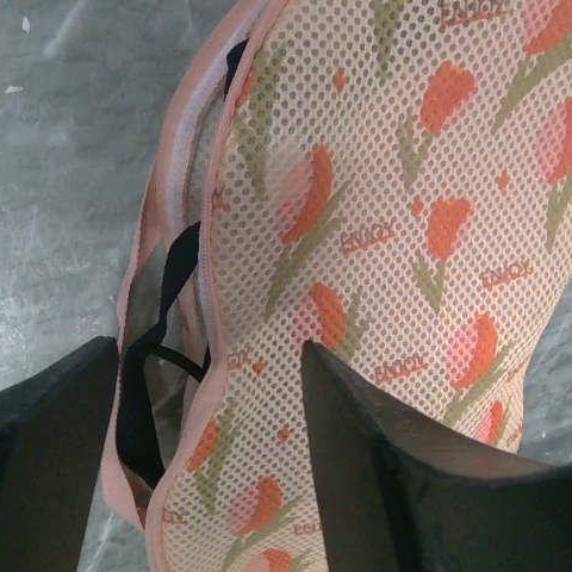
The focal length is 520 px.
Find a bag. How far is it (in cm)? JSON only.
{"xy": [380, 181], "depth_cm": 16.9}
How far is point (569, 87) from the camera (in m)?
0.18
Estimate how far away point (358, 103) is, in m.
0.16
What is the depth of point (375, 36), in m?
0.15
